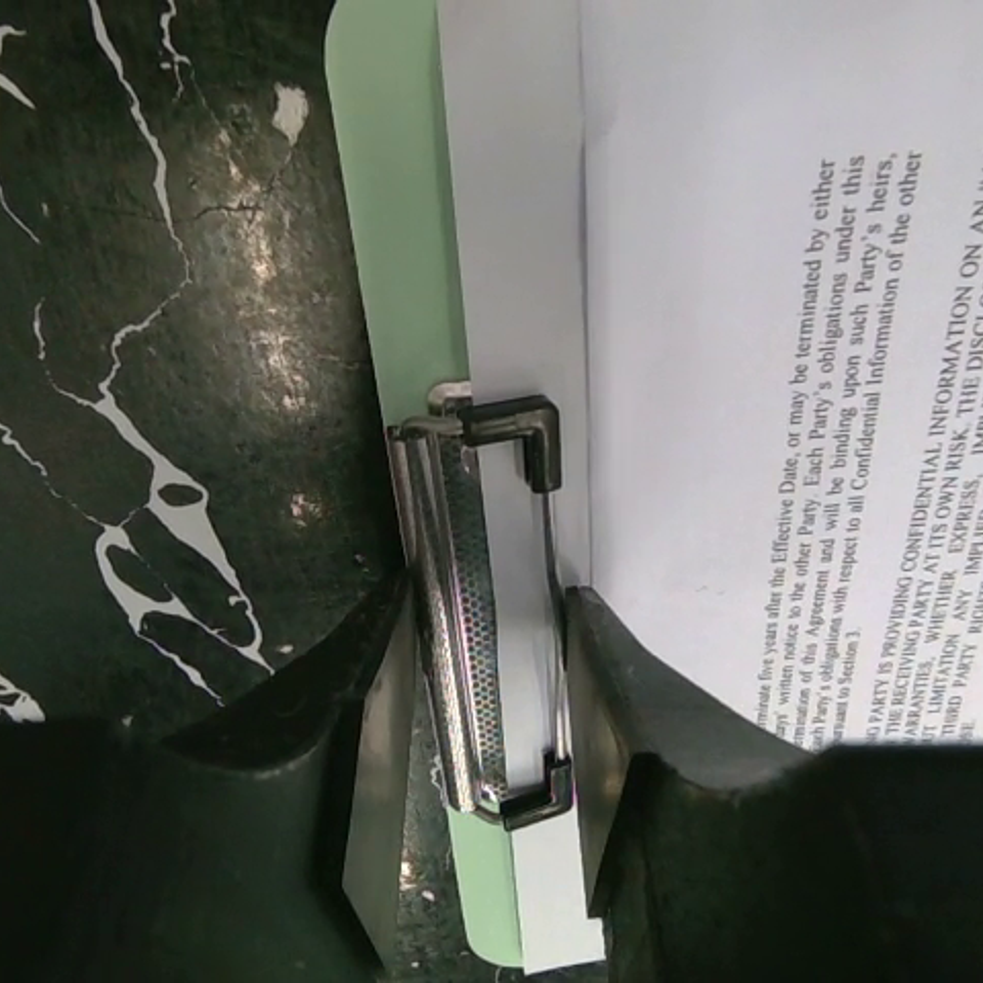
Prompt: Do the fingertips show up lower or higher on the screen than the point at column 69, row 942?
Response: higher

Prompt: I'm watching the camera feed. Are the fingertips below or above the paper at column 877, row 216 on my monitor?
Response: below

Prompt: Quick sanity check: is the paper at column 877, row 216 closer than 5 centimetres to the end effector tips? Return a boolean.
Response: false

